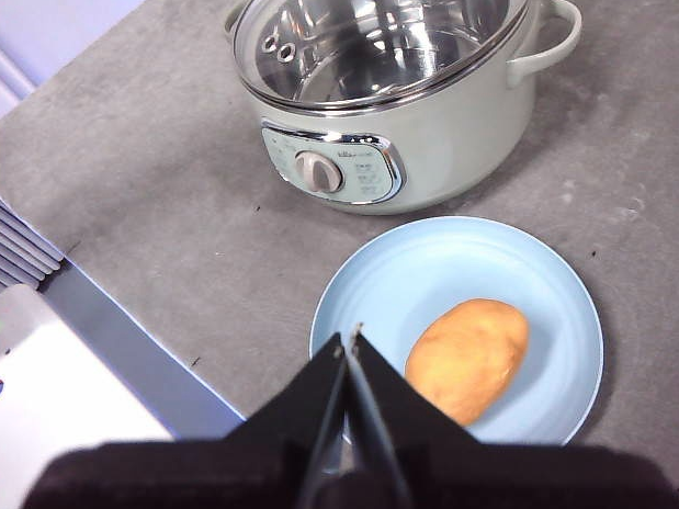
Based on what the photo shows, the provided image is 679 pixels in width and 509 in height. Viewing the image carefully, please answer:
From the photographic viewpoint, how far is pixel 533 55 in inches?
13.90

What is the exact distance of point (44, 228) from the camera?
0.559 m

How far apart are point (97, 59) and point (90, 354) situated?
48.4 cm

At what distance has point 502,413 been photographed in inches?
12.96

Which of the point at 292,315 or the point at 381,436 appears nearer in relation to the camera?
the point at 381,436

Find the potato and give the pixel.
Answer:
(468, 359)

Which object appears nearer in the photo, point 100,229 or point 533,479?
point 533,479

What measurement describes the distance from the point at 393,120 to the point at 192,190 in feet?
0.906

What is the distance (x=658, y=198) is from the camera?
0.382 metres

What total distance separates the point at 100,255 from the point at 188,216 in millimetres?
98

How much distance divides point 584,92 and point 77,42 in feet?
4.250

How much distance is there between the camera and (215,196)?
1.691 ft

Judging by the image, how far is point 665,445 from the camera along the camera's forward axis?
298 millimetres

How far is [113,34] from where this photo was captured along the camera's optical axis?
760 mm

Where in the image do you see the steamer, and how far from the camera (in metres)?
(426, 129), 0.343 metres

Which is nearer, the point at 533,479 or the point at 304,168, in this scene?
the point at 533,479

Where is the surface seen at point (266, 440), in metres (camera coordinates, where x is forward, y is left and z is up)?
(0.078, 0.012, -0.029)

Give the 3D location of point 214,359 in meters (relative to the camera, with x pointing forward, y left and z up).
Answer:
(0.414, 0.104, -0.087)

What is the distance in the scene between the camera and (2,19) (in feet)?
3.843

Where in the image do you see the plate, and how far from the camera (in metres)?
(426, 273), 0.397 metres
